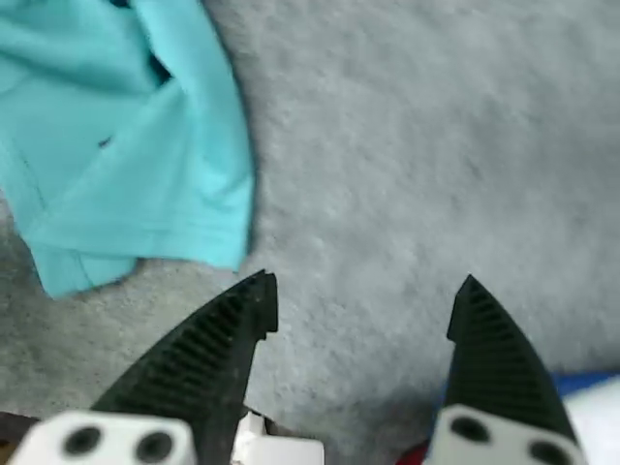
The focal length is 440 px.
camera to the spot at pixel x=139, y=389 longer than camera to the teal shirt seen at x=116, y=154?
no
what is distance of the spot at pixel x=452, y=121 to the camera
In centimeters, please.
19.2 cm
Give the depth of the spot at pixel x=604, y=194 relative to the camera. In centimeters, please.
20.0 cm
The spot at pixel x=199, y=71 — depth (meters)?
0.174 m
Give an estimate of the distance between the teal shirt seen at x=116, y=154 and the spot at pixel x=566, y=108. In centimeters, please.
19.8 cm
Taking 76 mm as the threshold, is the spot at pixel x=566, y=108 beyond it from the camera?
yes
